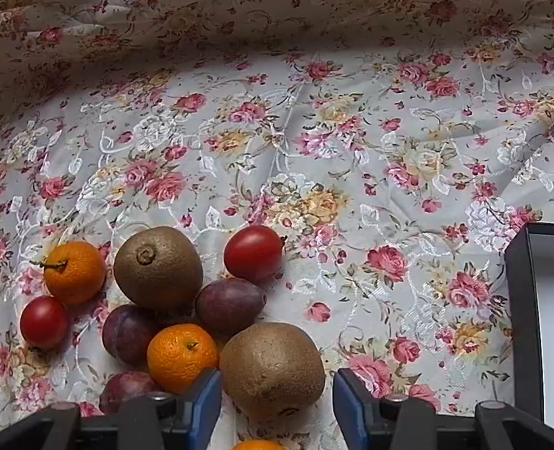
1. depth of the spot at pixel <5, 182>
about 35.3 cm
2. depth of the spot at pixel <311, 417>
about 23.5 cm
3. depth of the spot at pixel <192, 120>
about 35.5 cm
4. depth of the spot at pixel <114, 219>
about 31.6 cm
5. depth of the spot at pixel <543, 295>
about 25.2 cm
